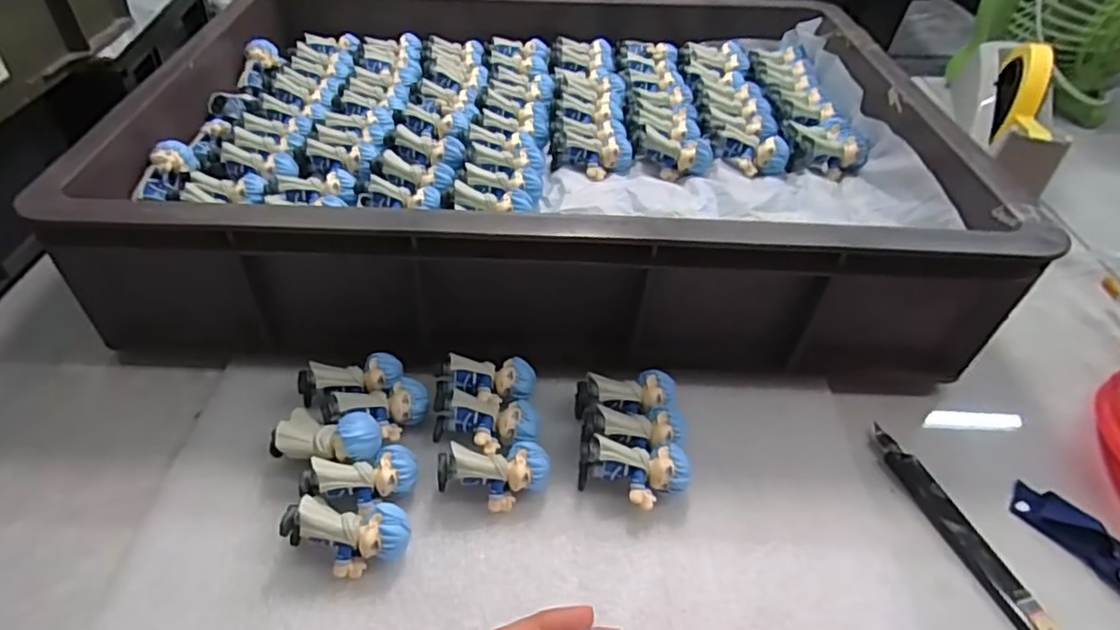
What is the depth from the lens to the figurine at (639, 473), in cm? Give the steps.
Opposite edges: (578, 464), (690, 481)
True span across the view ≈ 6.3 cm
Span in pixels = √((690 - 578)² + (481 - 464)²) = 113 px
Focal length ≈ 620 px
Distance from the camera = focal length × true span / span in pixels = 620 × 6.3 / 113 = 34.6 cm
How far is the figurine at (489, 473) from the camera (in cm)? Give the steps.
Opposite edges: (437, 475), (549, 476)
True span across the view ≈ 6.3 cm
Span in pixels = √((549 - 437)² + (476 - 475)²) = 112 px
Distance from the camera = focal length × true span / span in pixels = 620 × 6.3 / 112 = 34.9 cm
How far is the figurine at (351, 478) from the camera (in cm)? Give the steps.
Opposite edges: (299, 489), (418, 469)
True span across the view ≈ 6.7 cm
Span in pixels = √((418 - 299)² + (489 - 469)²) = 121 px
Distance from the camera = focal length × true span / span in pixels = 620 × 6.7 / 121 = 34.3 cm
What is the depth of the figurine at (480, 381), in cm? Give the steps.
Opposite edges: (436, 387), (537, 376)
True span across the view ≈ 6.5 cm
Span in pixels = √((537 - 436)² + (387 - 376)²) = 102 px
Distance from the camera = focal length × true span / span in pixels = 620 × 6.5 / 102 = 39.5 cm
